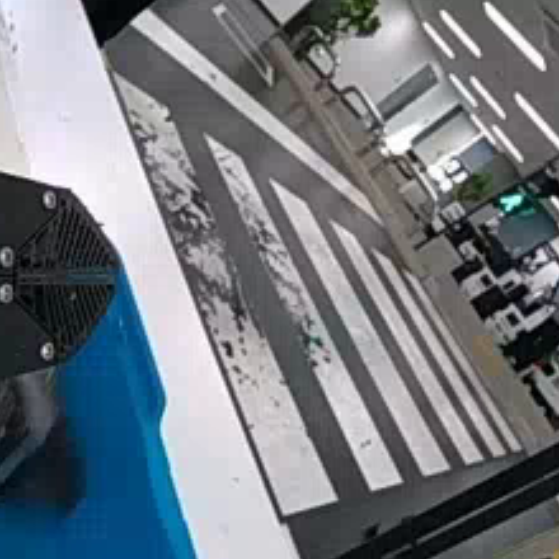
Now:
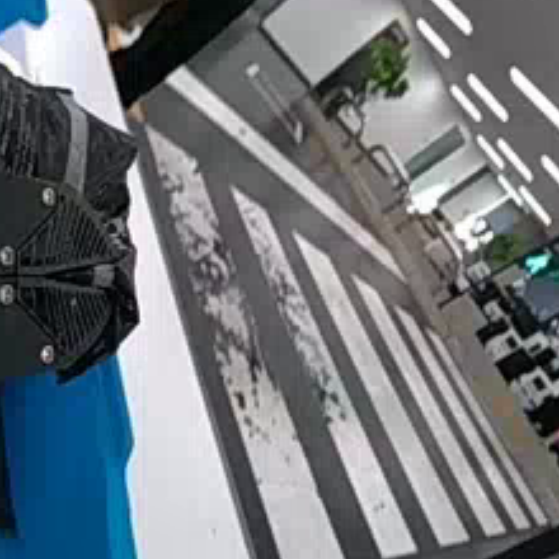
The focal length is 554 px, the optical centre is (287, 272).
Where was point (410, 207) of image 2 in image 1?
[384, 149]
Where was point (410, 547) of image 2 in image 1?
[396, 479]
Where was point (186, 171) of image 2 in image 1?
[158, 120]
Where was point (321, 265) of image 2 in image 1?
[299, 211]
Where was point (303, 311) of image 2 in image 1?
[284, 258]
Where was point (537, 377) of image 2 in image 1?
[510, 313]
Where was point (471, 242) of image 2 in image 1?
[445, 183]
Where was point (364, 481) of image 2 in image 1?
[351, 420]
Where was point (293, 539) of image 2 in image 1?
[285, 478]
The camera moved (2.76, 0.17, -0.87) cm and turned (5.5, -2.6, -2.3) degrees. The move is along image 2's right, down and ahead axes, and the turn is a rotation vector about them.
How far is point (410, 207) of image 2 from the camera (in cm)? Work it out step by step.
Same point in image 1: (384, 149)
Lens distortion: small
Without the rotation = (384, 149) rotated by (-5.5, 2.6, 2.3) degrees = (412, 207)
Disparity in x = 412 - 410 = 2 px, too small to triangulate
Depth ≈ 663.5 cm
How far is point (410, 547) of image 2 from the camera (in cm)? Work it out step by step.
Same point in image 1: (396, 479)
Lens distortion: small
Without the rotation = (396, 479) rotated by (-5.5, 2.6, 2.3) degrees = (418, 550)
Disparity in x = 418 - 410 = 8 px, too small to triangulate
Depth ≈ 248.2 cm
